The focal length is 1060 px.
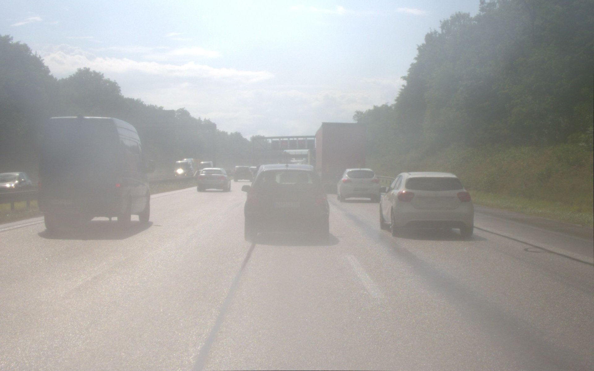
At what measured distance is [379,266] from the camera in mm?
16362

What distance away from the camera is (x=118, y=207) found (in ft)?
76.9

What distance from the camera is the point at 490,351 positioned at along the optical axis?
29.3ft

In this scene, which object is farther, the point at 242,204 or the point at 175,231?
the point at 175,231

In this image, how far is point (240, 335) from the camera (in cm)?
974

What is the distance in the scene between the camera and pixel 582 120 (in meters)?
62.0

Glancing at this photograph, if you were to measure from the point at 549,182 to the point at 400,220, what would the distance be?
26020 mm

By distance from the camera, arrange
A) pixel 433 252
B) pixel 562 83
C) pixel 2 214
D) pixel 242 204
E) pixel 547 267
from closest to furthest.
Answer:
1. pixel 547 267
2. pixel 433 252
3. pixel 242 204
4. pixel 2 214
5. pixel 562 83

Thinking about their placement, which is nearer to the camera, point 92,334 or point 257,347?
point 257,347

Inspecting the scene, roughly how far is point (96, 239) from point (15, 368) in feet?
45.1

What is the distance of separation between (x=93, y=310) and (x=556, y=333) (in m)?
4.80

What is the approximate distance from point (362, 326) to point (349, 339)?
2.34ft

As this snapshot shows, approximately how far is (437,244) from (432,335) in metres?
11.1

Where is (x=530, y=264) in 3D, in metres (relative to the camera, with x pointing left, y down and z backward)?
(-3.75, 1.31, -16.87)

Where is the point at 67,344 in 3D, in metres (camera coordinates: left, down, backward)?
(1.95, 1.39, -9.10)

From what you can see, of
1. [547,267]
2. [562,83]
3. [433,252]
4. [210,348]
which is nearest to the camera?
[210,348]

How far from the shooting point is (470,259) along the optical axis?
17551 mm

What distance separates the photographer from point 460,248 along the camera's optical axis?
19.8 meters

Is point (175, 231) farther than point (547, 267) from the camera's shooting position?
Yes

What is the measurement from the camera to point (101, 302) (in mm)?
11564

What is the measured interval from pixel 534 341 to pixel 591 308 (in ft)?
7.64

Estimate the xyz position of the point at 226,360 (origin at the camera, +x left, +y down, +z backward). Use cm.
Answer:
(55, 143, -851)

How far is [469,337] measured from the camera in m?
9.49
